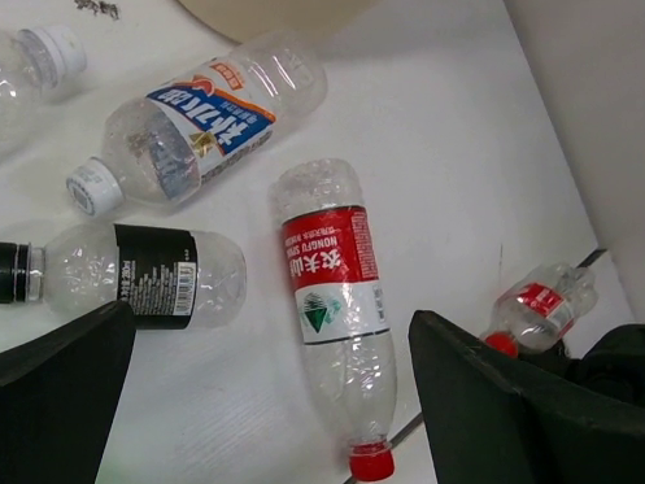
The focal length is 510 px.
From the camera's point of view, is pixel column 168, row 27 or the small red-labelled bottle at pixel column 539, row 301 farther away?
It's the small red-labelled bottle at pixel column 539, row 301.
Tell me: pixel column 535, row 466 or pixel column 554, row 92, which is nearer the camera?
Pixel column 535, row 466.
How far into the scene is pixel column 554, row 367, counting from the camera?
That's 491 millimetres.
How far does pixel column 574, row 408 lie from the point of view of this shot?
Its depth is about 77 millimetres.
Tell me how far into the scene pixel column 265, row 341 sits, measured from the camera.
Roughly 363 millimetres from the viewpoint.
Estimate how far from the lens pixel column 535, row 332 is.
Estimated at 498 millimetres.
How far do you reckon pixel column 535, row 332 is from the small red-labelled bottle at pixel column 539, row 301?
Somewhere around 33 millimetres.
What's the spatial distance between pixel column 265, row 341 and pixel column 554, row 92?
I get 563 millimetres.
